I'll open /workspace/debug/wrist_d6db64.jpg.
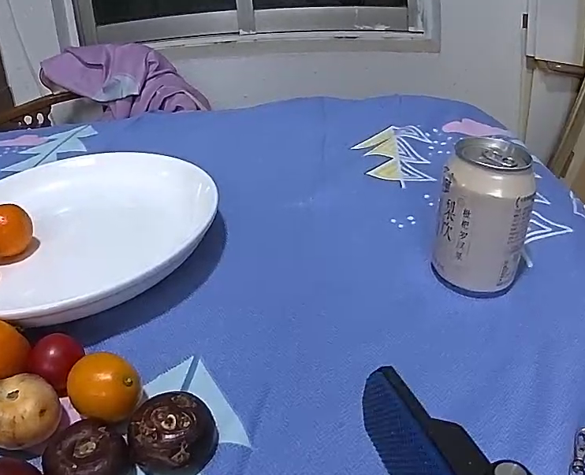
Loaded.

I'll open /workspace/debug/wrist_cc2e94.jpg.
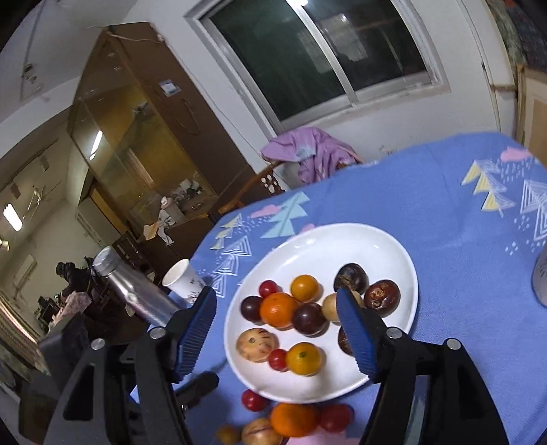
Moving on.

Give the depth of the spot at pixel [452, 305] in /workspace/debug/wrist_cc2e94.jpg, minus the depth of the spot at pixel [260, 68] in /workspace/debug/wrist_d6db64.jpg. -122.3 centimetres
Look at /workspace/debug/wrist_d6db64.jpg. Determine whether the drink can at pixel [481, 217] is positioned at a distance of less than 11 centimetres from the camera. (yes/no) No
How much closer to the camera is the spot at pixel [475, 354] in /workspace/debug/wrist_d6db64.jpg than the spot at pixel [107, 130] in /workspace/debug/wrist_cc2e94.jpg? 86.2 centimetres
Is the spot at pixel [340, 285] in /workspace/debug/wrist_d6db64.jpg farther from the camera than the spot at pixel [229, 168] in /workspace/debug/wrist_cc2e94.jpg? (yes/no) No
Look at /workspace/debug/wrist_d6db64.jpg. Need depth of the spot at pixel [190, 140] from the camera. Approximately 55.5 centimetres
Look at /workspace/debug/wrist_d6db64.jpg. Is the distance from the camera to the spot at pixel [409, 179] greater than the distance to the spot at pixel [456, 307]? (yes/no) Yes
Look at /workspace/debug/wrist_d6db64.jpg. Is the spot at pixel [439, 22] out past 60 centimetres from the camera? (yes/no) Yes
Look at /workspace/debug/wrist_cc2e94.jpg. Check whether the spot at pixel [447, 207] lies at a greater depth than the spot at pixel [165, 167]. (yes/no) No
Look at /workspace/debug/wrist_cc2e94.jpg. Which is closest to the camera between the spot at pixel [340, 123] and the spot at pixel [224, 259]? The spot at pixel [224, 259]
